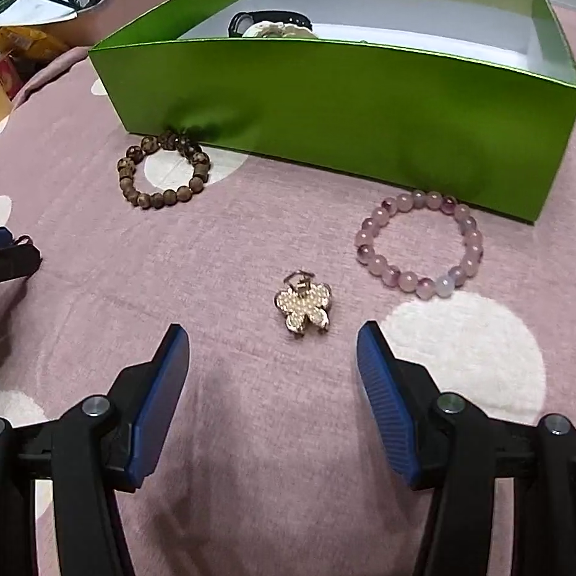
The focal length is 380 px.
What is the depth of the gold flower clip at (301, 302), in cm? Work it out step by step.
Physical span ≈ 2.1 cm
Edge pixels: (277, 308), (331, 297)
Span in the image = √((331 - 277)² + (308 - 297)²) = 55 px
Depth = focal length × physical span / span in the image = 380 × 2.1 / 55 = 14.5 cm
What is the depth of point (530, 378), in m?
0.11
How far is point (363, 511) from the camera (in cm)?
9.7
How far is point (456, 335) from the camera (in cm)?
13.0
